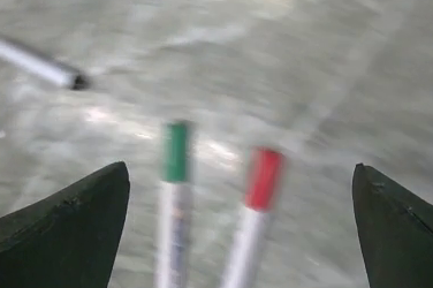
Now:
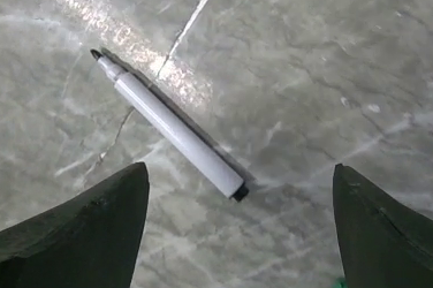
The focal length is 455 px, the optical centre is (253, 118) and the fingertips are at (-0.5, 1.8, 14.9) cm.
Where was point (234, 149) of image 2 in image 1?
[68, 56]
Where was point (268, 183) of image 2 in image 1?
[96, 71]
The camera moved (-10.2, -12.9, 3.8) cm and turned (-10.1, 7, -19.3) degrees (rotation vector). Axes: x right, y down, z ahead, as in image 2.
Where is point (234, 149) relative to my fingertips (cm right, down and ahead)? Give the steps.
In image 1: (68, 56)
Lens distortion: small
Without the rotation = (68, 56) rotated by (10.1, -7, 19.3) degrees = (38, -109)
Disparity in y = -109 - 149 = -258 px
Pixels from centre = -109 - 118 = -227 px
Depth = (focal length * move down - pixels from centre * move ahead) / disparity = (455 * (-12.9) - (-227) * 3.8) / (-258) = (-5869.5 - (-862.6)) / (-258) = -5006.9 / (-258) = 19.4 cm
Right of the camera = (x - centre x) * depth / focal length = (234 - 253) * 19.4 / 455 = -0.8 cm
Down from the camera = (y - centre y) * depth / focal length = (149 - 118) * 19.4 / 455 = 1.3 cm
From the fingertips = (right, down, depth) - fingertips = (-0.8, 1.3, 19.4) - (-0.5, 1.8, 14.9) = (-0.3, -0.5, 4.5) cm
Is that point where the fingertips would close? no
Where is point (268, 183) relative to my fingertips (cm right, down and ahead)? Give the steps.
In image 1: (96, 71)
Lens distortion: small
Without the rotation = (96, 71) rotated by (10.1, -7, 19.3) degrees = (64, -81)
Disparity in y = -81 - 183 = -264 px
Pixels from centre = -81 - 118 = -199 px
Depth = (focal length * move down - pixels from centre * move ahead) / disparity = (455 * (-12.9) - (-199) * 3.8) / (-264) = (-5869.5 - (-756.2)) / (-264) = -5113.3 / (-264) = 19.4 cm
Right of the camera = (x - centre x) * depth / focal length = (268 - 253) * 19.4 / 455 = 0.6 cm
Down from the camera = (y - centre y) * depth / focal length = (183 - 118) * 19.4 / 455 = 2.8 cm
From the fingertips = (right, down, depth) - fingertips = (0.6, 2.8, 19.4) - (-0.5, 1.8, 14.9) = (1.1, 1.0, 4.5) cm
Is that point where the fingertips would close? no
